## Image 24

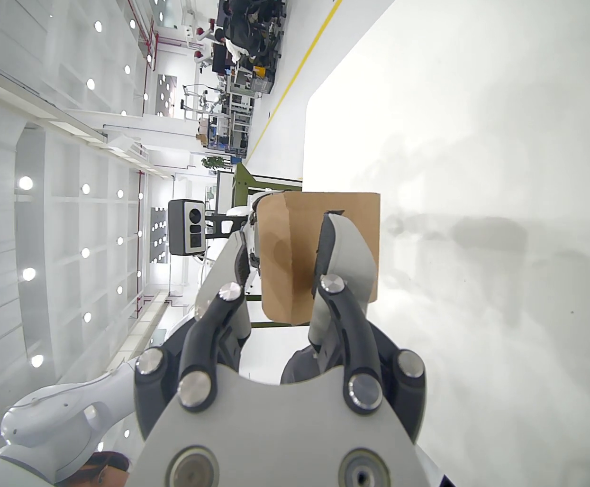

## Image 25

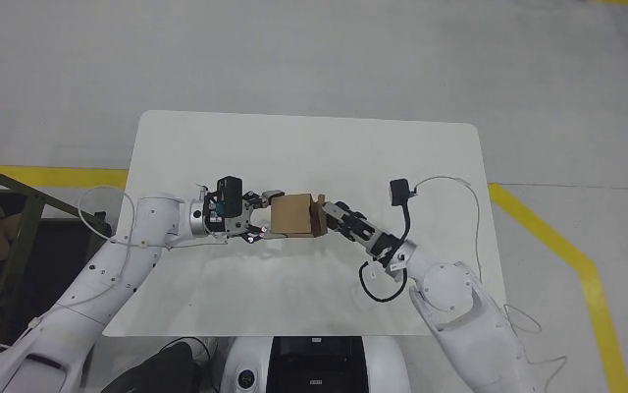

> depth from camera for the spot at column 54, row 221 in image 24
approx. 3.14 metres
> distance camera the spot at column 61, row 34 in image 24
approx. 2.59 metres
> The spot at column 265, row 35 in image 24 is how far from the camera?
approx. 2.59 metres
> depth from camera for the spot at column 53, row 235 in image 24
approx. 3.14 metres
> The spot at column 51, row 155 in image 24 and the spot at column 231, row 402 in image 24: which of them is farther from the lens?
the spot at column 51, row 155 in image 24
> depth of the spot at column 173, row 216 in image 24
approx. 0.26 metres
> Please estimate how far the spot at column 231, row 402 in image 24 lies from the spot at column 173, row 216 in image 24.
approx. 0.25 metres
